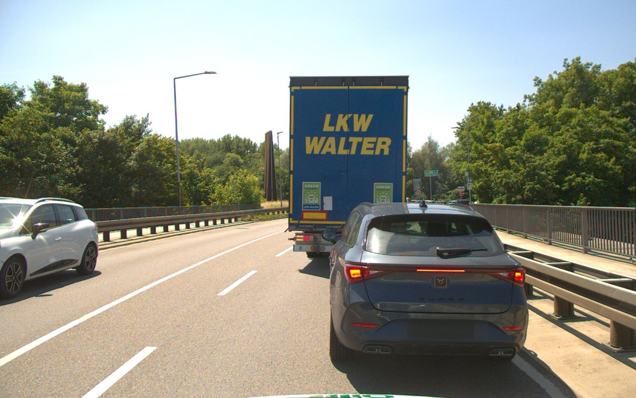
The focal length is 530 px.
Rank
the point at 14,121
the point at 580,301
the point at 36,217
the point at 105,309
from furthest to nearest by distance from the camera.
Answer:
the point at 14,121 → the point at 36,217 → the point at 105,309 → the point at 580,301

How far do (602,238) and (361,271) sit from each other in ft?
29.0

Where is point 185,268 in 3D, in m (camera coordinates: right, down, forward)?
(-2.96, 1.49, 11.50)

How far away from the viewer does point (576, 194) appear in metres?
41.9

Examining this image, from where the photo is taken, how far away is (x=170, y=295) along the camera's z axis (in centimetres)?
841

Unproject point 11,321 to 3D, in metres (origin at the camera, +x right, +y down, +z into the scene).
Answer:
(-3.84, 1.47, 6.60)

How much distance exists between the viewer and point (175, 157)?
3535cm

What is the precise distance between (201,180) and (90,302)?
132 feet

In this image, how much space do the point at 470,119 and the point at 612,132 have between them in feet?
51.0

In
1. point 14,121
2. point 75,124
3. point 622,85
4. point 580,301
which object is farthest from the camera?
point 622,85

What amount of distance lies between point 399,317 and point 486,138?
52761mm

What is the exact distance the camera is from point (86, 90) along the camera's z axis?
1367 inches

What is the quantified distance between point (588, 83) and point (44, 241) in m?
64.8

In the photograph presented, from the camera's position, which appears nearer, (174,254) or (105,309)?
(105,309)

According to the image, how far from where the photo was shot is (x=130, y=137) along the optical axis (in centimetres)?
3462

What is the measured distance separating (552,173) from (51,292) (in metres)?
42.1

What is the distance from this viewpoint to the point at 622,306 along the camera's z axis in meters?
4.51

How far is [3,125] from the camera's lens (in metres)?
31.8

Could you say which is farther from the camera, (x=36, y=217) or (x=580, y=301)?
(x=36, y=217)

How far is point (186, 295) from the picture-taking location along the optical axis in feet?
27.6

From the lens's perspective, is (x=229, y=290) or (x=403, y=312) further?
(x=229, y=290)

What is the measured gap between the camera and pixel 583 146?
45.1 meters

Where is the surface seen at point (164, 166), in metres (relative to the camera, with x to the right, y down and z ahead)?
(-9.85, -1.72, 33.12)
